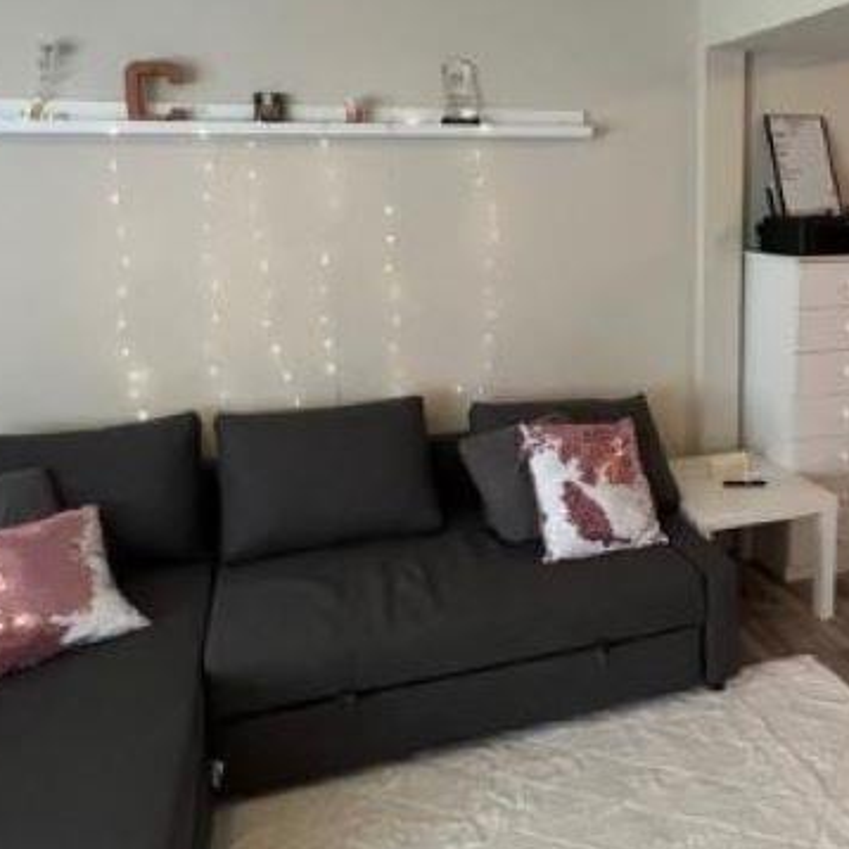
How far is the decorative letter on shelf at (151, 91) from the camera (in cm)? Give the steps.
Edges: (122, 79), (196, 79)
Physical span ≈ 23.5 cm
Span in pixels = 196 − 122 = 74 px
Focal length ≈ 830 px
Distance = focal length × physical span / span in pixels = 830 × 23.5 / 74 = 263.6 cm
